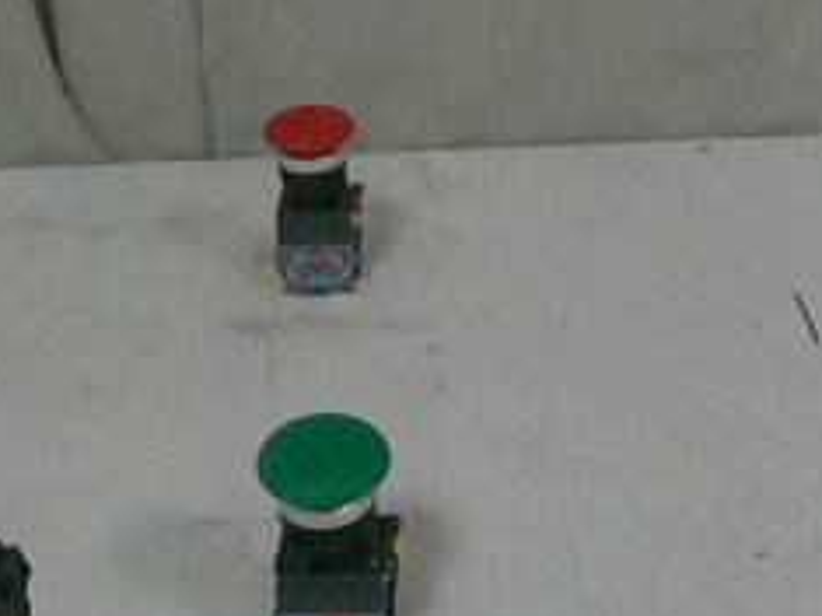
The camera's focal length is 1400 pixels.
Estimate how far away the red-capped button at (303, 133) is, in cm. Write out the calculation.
Physical size ≈ 3.7 cm
Opposite edges: (264, 133), (355, 133)
Size in the image = 355 - 264 = 91 px
Distance from the camera = focal length * physical size / size in the image = 1400 * 3.7 / 91 = 56.9 cm
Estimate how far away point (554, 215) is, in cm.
65.5
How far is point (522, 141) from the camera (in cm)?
70.9
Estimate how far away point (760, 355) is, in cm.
55.7
